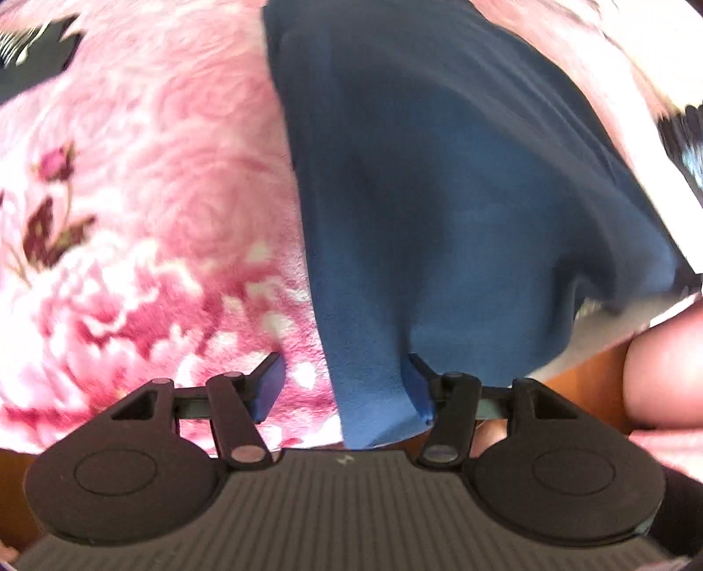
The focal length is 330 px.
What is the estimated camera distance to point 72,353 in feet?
0.471

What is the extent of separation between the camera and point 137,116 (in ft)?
0.665

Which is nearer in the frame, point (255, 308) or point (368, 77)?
point (255, 308)

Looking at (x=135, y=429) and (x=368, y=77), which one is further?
(x=368, y=77)

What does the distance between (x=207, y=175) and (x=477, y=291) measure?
0.191 meters

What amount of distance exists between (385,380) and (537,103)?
33.1 centimetres

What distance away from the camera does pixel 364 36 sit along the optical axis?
25.4cm

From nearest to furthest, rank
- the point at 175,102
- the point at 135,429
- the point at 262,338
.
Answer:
the point at 135,429
the point at 262,338
the point at 175,102

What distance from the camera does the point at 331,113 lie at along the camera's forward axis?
0.710ft

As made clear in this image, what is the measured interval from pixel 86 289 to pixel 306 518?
19.0 centimetres

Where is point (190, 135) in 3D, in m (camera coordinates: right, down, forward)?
(-0.111, -0.107, 0.205)

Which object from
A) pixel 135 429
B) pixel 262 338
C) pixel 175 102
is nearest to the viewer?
pixel 135 429

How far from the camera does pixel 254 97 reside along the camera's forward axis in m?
0.226

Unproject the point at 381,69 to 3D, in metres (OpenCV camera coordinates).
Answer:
(0.034, -0.182, 0.236)

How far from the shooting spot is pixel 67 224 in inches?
6.47

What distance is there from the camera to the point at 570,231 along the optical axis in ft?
0.689

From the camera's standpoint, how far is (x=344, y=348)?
173 mm

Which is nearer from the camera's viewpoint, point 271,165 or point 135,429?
point 135,429

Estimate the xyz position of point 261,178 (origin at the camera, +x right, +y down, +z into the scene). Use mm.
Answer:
(-52, -68, 203)

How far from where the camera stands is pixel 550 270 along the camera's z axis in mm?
208

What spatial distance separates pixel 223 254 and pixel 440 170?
15.4 centimetres

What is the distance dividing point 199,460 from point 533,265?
0.757ft

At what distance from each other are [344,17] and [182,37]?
175 millimetres
